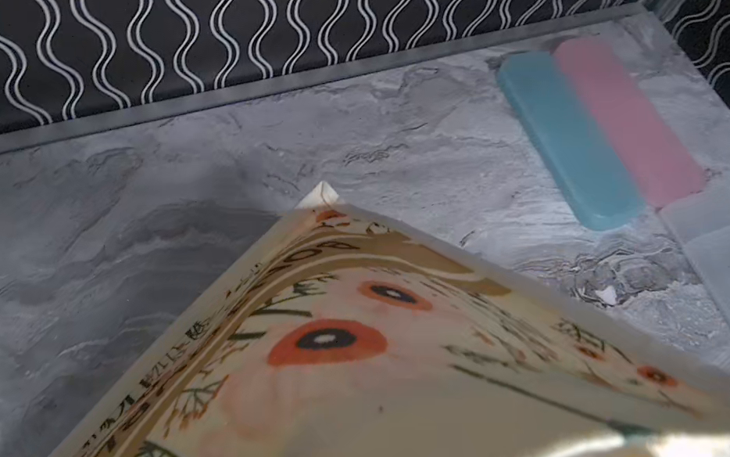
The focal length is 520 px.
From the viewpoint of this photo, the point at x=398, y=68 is 63.0 cm away.
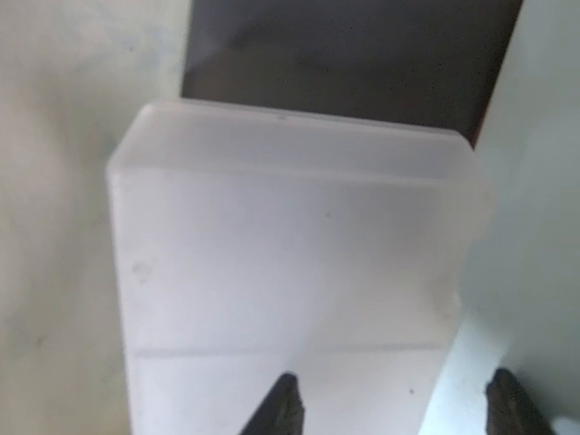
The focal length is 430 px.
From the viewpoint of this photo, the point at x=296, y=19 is 11.0 cm away.
